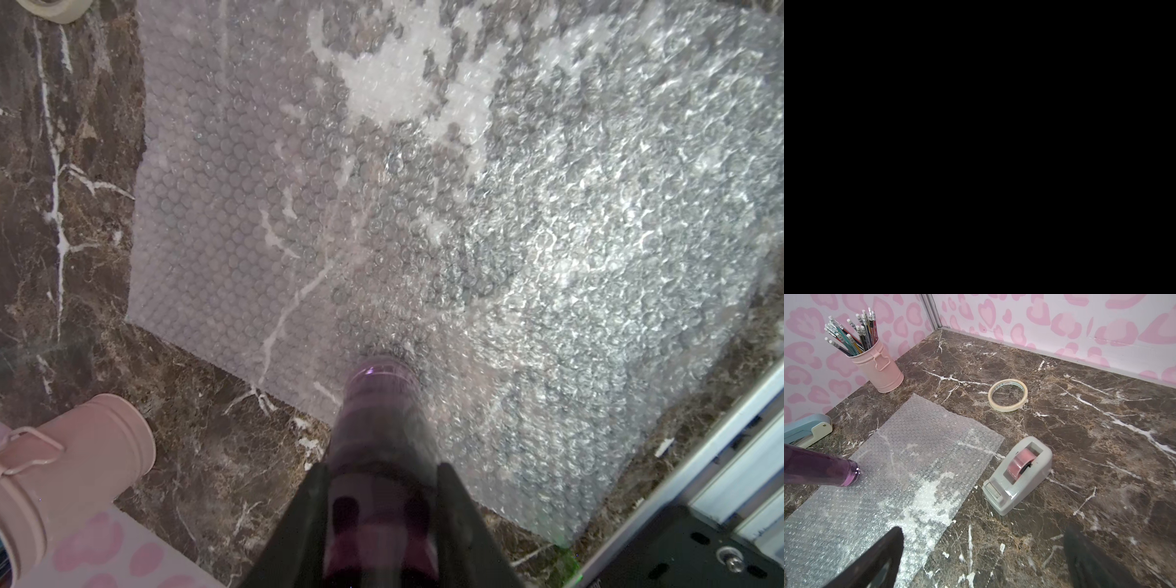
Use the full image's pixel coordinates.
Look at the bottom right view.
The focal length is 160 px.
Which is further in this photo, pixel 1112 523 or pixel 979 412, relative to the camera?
pixel 979 412

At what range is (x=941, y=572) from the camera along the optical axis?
238mm

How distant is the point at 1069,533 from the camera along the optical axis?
90 mm

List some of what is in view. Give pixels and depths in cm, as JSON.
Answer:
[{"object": "purple bottle", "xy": [807, 467], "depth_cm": 26.6}]

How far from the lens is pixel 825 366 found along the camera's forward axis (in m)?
0.538

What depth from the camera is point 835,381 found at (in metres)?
0.571

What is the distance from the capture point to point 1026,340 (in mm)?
492

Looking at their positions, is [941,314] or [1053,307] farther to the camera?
[941,314]

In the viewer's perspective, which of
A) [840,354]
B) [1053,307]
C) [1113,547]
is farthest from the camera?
[840,354]

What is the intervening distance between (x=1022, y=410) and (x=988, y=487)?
189 mm

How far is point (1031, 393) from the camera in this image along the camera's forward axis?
0.378 meters

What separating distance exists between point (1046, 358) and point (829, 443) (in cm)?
61.4

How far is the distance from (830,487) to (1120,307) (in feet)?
2.264

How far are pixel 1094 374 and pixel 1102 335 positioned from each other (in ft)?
0.268

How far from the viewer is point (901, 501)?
30.9 cm

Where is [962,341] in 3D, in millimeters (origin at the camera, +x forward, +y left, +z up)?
(575, 60, 324)

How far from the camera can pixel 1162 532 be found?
0.678 feet

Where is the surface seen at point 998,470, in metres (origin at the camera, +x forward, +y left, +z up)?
(0.265, -0.031, -0.044)
